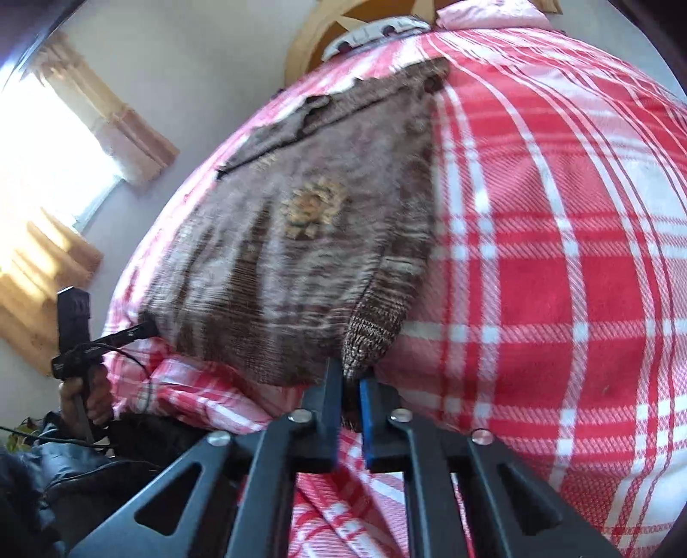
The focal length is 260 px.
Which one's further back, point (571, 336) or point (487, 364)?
point (487, 364)

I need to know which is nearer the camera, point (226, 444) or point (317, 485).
point (226, 444)

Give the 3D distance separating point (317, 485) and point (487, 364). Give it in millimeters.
about 129 mm

